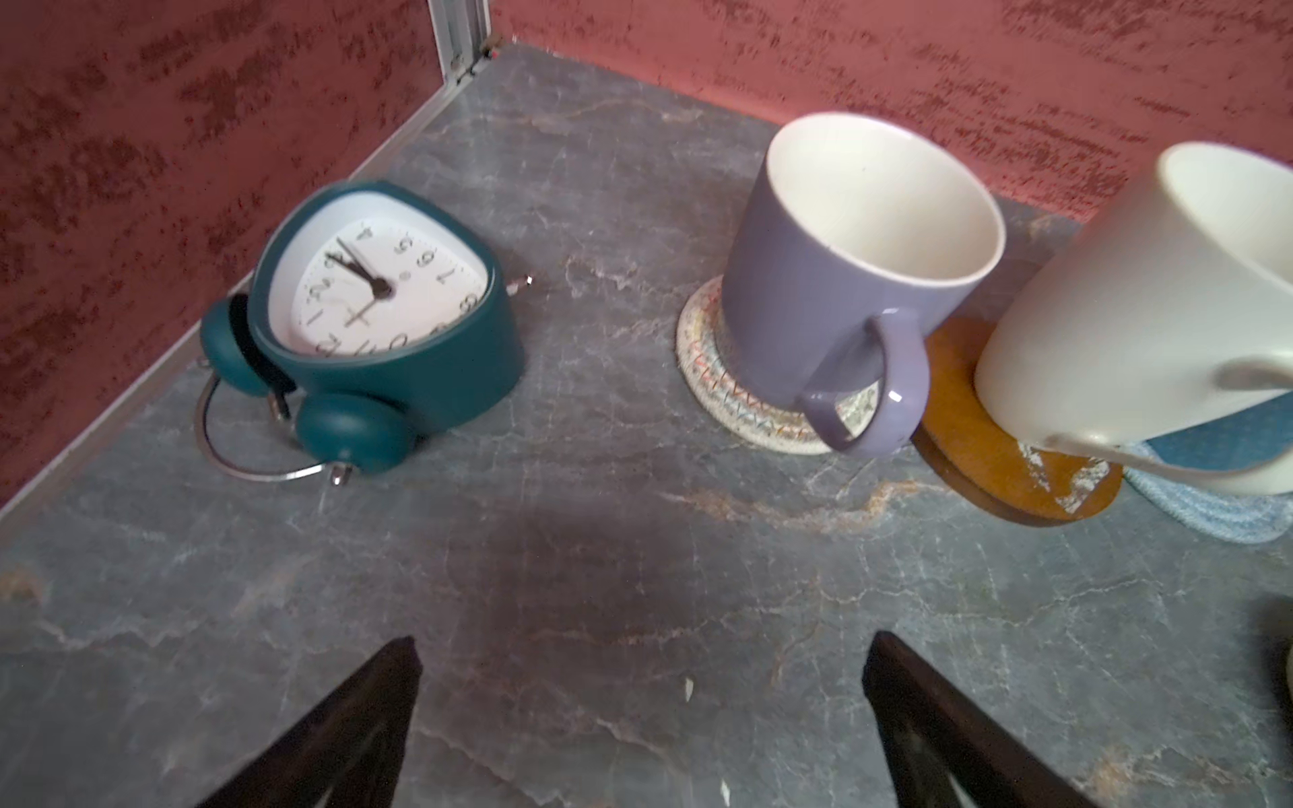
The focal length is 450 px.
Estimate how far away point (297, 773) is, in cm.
6.4
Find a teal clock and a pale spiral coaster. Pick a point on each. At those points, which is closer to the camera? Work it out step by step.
Teal clock: at (370, 318), depth: about 16.5 cm
Pale spiral coaster: at (778, 430), depth: about 20.8 cm
Comparison: 16.5 < 20.8
Closer to the camera: teal clock
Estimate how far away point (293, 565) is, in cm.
16.1
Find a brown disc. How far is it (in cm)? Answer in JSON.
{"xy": [1034, 486], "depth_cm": 20.6}
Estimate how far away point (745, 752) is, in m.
0.152
